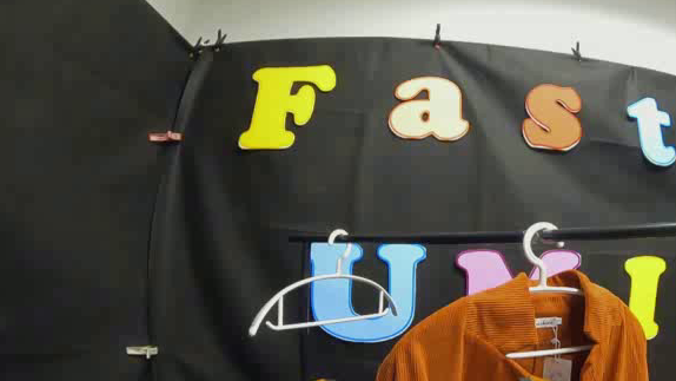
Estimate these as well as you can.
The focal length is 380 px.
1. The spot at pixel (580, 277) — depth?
403 mm
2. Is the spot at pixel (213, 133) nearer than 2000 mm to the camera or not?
yes
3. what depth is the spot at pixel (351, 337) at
948 mm
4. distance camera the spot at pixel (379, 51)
1171 mm
